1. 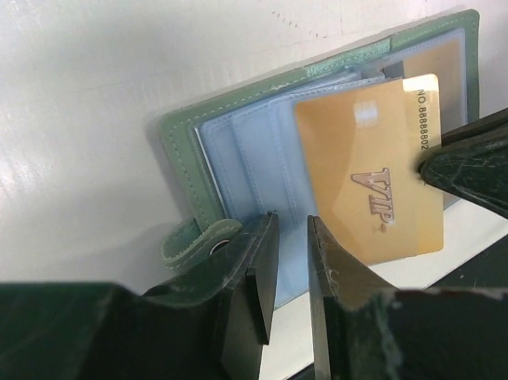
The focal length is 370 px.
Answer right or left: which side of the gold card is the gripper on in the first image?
left
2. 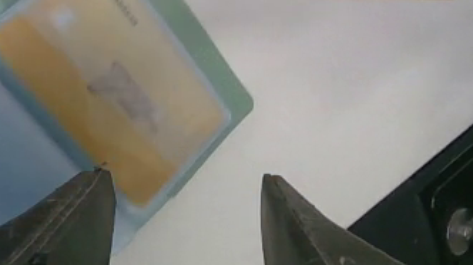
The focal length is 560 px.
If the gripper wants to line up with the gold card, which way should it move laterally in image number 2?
left
